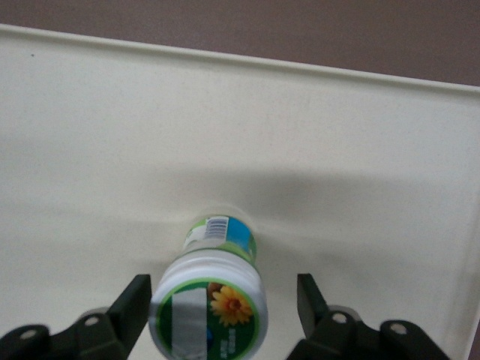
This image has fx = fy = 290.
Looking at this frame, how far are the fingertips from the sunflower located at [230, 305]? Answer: About 3.4 cm from the sunflower located at [230, 305].
